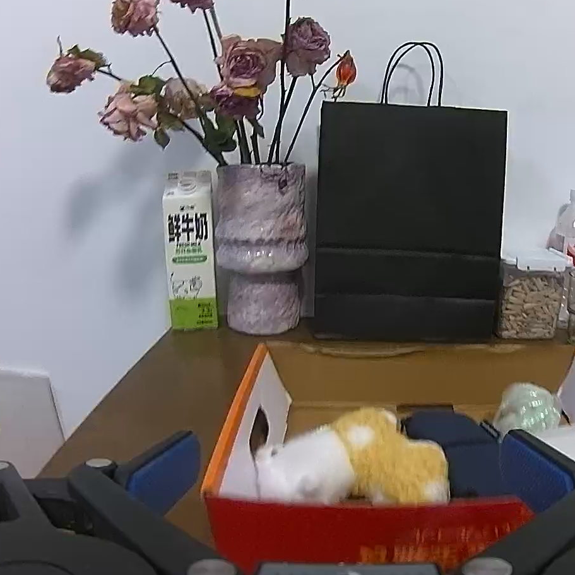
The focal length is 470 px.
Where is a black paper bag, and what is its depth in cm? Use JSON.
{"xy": [409, 224], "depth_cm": 61.7}
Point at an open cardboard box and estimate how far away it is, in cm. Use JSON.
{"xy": [368, 523], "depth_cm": 24.1}
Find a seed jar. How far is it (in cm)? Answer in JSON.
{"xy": [529, 296], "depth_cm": 64.4}
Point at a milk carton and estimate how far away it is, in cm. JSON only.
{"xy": [190, 251], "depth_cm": 64.6}
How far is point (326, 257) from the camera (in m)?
0.632
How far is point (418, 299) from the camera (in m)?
0.644
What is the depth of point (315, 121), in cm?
67.2
